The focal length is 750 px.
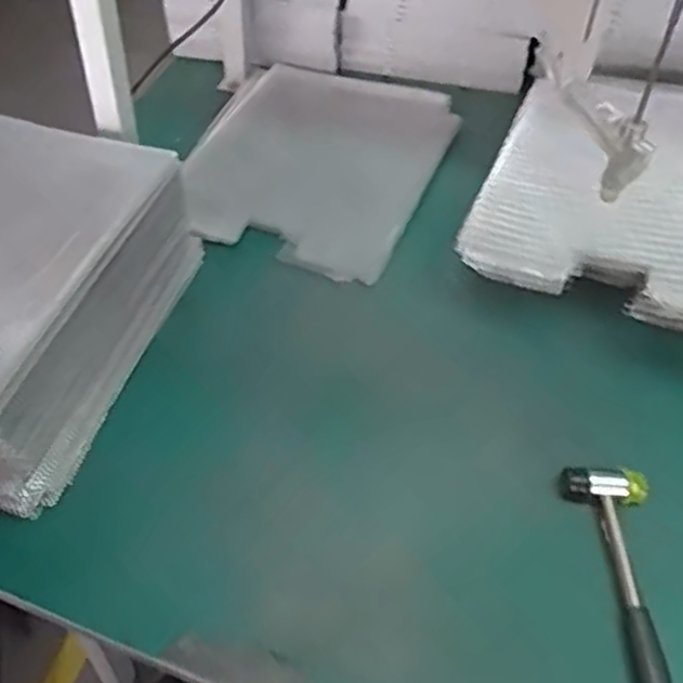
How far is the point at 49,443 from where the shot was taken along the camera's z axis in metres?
0.592

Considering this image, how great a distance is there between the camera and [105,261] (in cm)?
61.1

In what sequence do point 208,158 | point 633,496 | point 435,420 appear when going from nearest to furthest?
point 633,496
point 435,420
point 208,158

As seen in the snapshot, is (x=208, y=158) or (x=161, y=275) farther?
(x=208, y=158)

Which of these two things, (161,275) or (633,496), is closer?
(633,496)

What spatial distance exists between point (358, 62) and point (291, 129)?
0.620 ft

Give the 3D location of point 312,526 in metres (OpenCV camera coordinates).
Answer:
(-0.030, 0.167, 0.700)

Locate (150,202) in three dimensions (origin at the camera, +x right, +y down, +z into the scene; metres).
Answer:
(-0.175, -0.127, 0.662)

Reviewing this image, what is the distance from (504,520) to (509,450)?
61 millimetres

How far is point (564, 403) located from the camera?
737 millimetres

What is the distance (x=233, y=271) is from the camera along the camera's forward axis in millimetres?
763

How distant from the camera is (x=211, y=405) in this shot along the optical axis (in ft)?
2.243

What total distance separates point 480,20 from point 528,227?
44.0 cm

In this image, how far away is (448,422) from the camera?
2.369 feet

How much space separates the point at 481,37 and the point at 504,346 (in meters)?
0.505

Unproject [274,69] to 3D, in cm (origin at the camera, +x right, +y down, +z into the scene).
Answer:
(-9.6, -38.5, 103.2)

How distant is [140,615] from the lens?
0.656 m

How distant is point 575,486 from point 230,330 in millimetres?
320

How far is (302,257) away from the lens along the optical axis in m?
0.793

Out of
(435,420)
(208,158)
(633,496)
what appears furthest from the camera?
(208,158)

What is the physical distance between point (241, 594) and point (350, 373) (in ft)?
0.719

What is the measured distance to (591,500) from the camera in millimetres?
639

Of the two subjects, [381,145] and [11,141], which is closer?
[11,141]
